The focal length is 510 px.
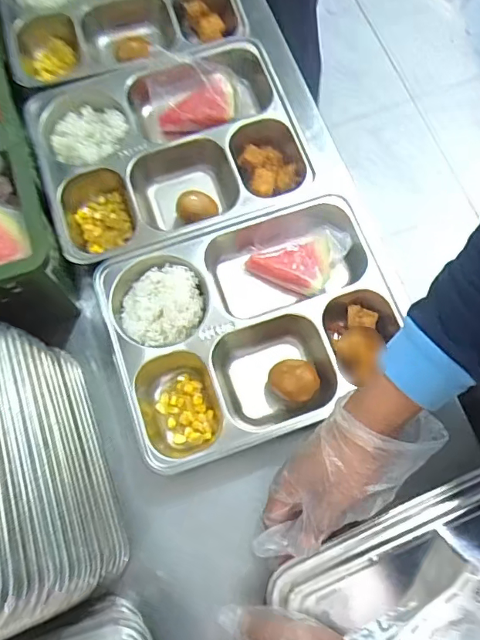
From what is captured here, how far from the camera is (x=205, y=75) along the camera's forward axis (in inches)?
22.52

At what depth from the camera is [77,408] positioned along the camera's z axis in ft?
1.60

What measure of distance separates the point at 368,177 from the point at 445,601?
136.3 cm

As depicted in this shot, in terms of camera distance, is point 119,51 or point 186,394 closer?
point 186,394

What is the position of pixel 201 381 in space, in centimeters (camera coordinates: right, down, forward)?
(-3.9, 6.3, 51.3)

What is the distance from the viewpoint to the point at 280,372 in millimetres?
492

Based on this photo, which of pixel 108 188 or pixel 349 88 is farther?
pixel 349 88

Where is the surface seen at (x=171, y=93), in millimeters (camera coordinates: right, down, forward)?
(-78, -257, 575)

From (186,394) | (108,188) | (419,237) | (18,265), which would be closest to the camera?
(18,265)

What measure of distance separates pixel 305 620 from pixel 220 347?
0.786 ft

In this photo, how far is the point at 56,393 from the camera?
0.45 meters

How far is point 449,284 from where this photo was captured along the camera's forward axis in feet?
1.24

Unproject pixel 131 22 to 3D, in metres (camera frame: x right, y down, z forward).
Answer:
(-0.136, -0.372, 0.634)

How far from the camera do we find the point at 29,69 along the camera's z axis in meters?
0.62

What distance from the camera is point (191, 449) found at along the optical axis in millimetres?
493

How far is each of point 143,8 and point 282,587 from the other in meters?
0.66

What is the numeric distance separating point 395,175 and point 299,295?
1.15 m

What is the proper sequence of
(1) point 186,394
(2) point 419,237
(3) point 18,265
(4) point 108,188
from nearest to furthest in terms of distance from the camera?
(3) point 18,265 < (1) point 186,394 < (4) point 108,188 < (2) point 419,237

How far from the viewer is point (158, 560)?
0.48 meters

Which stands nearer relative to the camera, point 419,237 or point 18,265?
point 18,265

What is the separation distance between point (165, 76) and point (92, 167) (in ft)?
0.43

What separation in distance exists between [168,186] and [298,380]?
270 millimetres

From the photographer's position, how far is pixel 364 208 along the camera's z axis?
1.51 metres
